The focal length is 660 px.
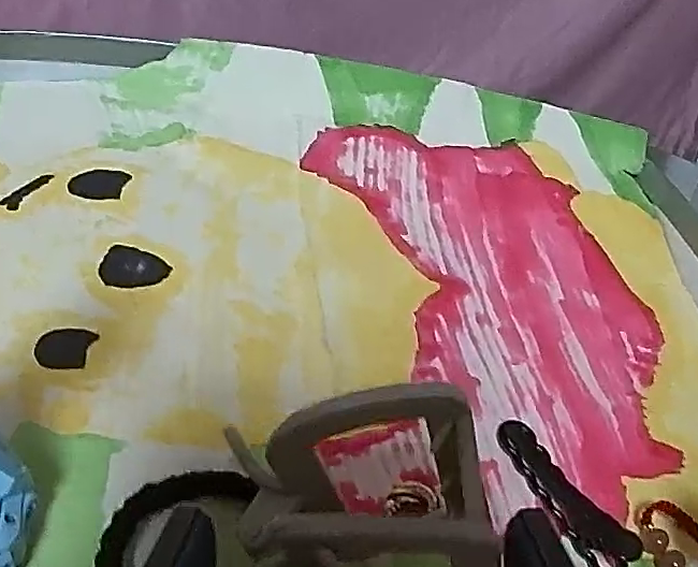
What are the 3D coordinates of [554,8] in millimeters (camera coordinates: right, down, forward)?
(301, -417, 894)

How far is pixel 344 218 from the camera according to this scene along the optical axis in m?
0.26

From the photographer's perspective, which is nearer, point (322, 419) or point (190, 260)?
point (322, 419)

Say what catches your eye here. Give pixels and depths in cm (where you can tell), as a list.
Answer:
- black beaded clip (560, 494)
- metal tray (71, 51): 26.0 cm
- black hair tie (157, 505)
- red cord bracelet (688, 558)
- beige buckle clip (388, 521)

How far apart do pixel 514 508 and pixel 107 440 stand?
0.364ft

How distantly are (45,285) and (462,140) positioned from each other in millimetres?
195

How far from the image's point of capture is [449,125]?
0.980ft

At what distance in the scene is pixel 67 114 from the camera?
0.819 feet

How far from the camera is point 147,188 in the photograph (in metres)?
0.23

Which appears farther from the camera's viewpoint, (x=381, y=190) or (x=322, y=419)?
(x=381, y=190)

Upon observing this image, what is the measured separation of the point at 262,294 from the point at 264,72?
11.7cm

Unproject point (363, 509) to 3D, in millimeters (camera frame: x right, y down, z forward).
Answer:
(4, 57, 160)

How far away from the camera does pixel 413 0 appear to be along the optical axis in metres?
0.87

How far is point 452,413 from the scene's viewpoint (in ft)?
0.36

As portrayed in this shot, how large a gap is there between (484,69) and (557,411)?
2.736 feet

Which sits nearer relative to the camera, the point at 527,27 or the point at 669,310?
the point at 669,310

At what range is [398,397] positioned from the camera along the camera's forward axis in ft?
0.35

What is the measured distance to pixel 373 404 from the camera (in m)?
0.11
